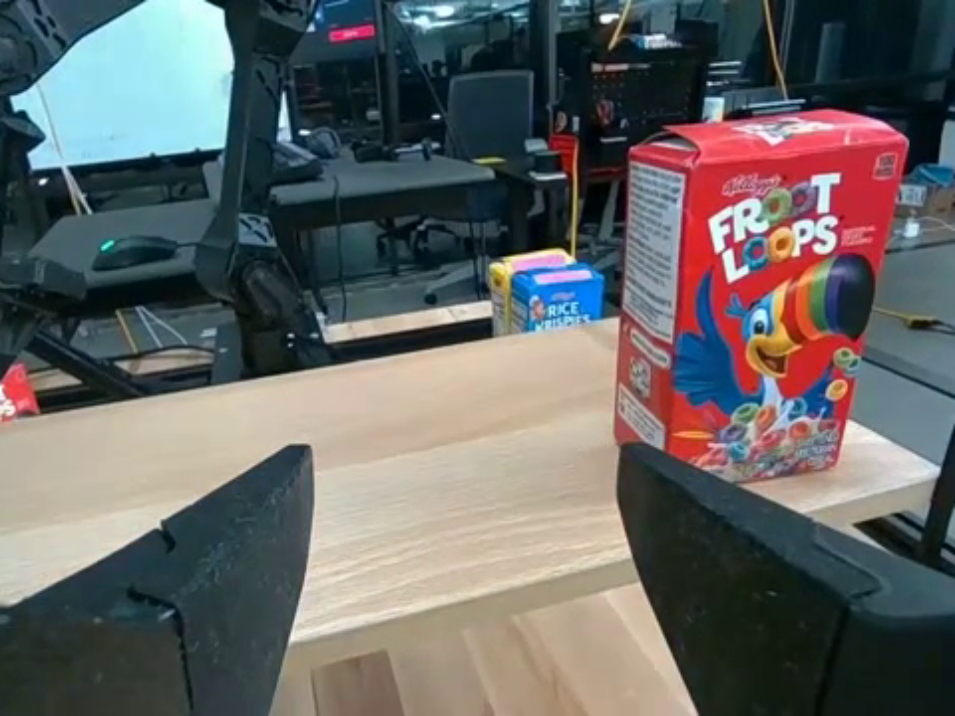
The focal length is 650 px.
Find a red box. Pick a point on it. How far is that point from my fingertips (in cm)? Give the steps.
Where the fingertips would meet: at (476, 468), depth ≈ 10.9 cm
Red box: at (761, 191), depth ≈ 19.6 cm
Forward = object depth - fingertip depth = 19.6 - 10.9 = 8.7 cm
Right of the fingertips ≈ 9.6 cm
Down from the fingertips ≈ -7.0 cm
Distance = √(forward² + right² + down²) = √(8.7² + 9.6² + (-7.0)²) = 14.7 cm
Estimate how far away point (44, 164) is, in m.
3.141
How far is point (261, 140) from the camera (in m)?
0.613
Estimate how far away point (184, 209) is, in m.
1.348
